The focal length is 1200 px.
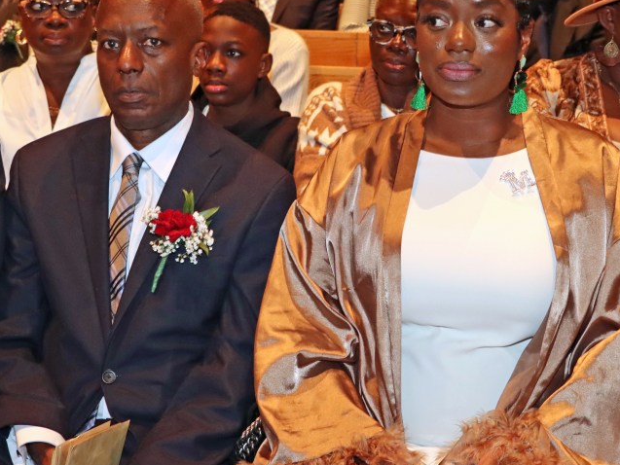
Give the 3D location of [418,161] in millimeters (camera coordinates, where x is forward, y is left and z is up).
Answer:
(2837, -256, 167)

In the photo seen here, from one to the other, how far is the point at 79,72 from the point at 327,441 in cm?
225

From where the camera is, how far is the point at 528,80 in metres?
3.95

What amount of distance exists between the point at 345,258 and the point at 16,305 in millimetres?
904

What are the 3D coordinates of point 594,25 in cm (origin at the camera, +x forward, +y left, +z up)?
(571, -137, 99)

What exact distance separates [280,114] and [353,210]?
1744 mm

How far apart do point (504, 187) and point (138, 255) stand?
0.93 metres

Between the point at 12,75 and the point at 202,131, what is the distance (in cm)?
152

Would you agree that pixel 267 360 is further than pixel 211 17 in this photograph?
No

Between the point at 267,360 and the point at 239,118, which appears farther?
the point at 239,118

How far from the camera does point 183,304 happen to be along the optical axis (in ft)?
9.86

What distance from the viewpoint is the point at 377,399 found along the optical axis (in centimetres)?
272

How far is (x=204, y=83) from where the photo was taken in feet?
14.4

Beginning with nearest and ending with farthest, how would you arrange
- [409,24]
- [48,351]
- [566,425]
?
[566,425] < [48,351] < [409,24]

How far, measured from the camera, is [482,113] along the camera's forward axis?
2822 millimetres

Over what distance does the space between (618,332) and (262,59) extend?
227cm

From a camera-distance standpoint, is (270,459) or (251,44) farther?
(251,44)

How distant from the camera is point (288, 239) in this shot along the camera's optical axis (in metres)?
2.83

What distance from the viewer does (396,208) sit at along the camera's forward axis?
2.76 metres

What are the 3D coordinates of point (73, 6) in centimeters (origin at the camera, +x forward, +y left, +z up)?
(435, 85, 81)

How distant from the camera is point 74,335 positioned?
2.99m

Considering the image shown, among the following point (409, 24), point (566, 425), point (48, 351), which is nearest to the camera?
point (566, 425)

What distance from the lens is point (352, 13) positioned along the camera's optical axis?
7415mm
